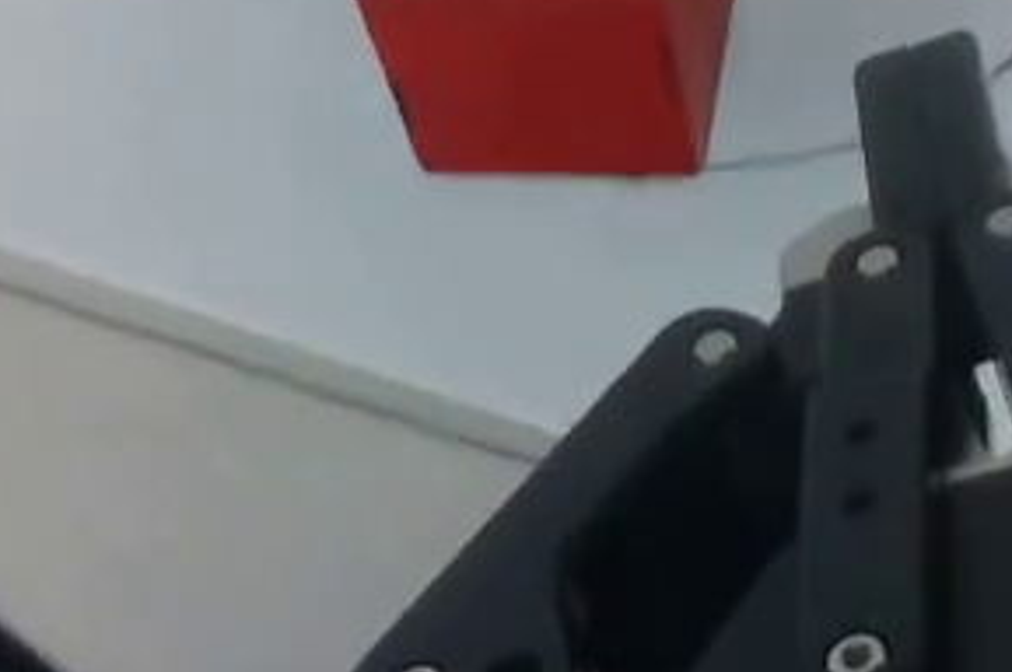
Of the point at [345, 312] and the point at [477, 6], the point at [477, 6] is higher.
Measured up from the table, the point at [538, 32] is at 57 millimetres.
